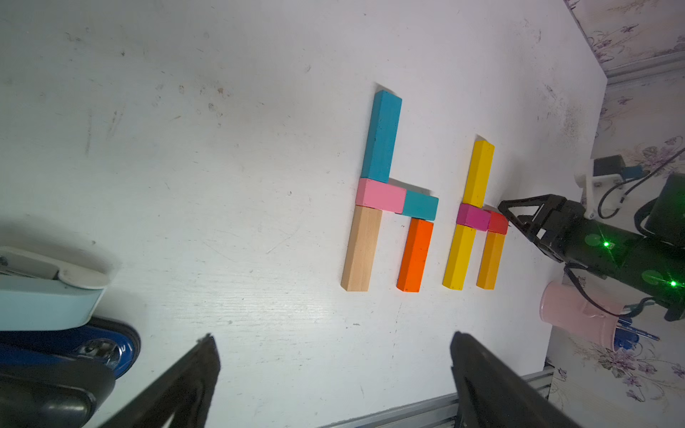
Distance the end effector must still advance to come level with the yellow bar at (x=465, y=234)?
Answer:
It's 24.1 cm.
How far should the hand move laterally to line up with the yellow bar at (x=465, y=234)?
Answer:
18.7 cm to the right, approximately.
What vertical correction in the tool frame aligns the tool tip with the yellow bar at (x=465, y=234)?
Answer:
The gripper should go 10.1 cm down.
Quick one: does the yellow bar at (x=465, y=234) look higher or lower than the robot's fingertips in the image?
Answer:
In the image, the yellow bar at (x=465, y=234) appears higher than the robot's fingertips.
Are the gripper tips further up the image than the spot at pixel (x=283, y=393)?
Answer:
Yes.
